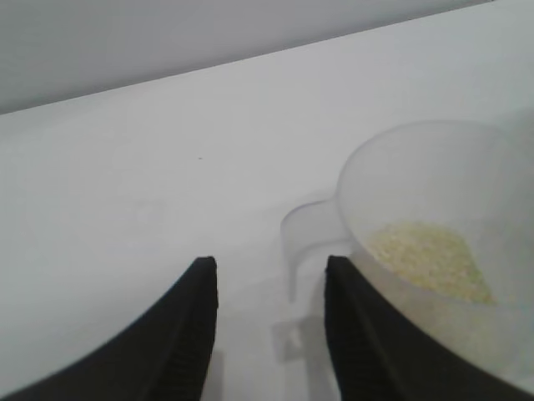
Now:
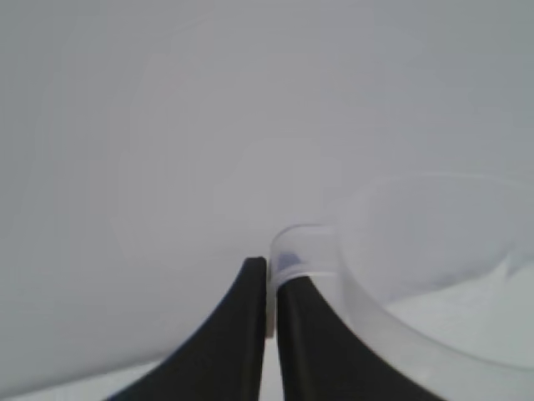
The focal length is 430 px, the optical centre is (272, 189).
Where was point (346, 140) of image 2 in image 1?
out of view
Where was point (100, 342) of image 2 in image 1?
[75, 57]
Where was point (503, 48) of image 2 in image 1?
out of view
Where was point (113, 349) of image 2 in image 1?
[88, 66]
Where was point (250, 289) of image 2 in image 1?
on the gripper
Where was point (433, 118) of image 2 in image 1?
out of view
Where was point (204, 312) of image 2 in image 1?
[176, 37]
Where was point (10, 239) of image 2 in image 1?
out of view
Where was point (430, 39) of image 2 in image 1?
out of view
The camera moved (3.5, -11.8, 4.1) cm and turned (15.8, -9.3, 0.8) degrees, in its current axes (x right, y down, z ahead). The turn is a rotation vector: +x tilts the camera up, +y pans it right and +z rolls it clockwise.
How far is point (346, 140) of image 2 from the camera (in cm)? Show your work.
Same point in image 1: out of view, so can't triangulate
Estimated depth ≈ 33.7 cm
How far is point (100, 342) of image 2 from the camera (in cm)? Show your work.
Same point in image 1: (75, 57)
Lens distortion: small
Corrected for the turn = (75, 57) rotated by (-15.8, 9.3, -0.8) degrees = (160, 186)
Disparity in y = 186 − 342 = -156 px
Pixels from centre = 186 − 189 = -3 px
Depth = (focal length × move down − pixels from centre × move ahead) ÷ disparity = (430 × (-11.8) − (-3) × 4.1) ÷ (-156) = (-5074 − (-12.3)) ÷ (-156) = -5061.7 ÷ (-156) = 32.4 cm
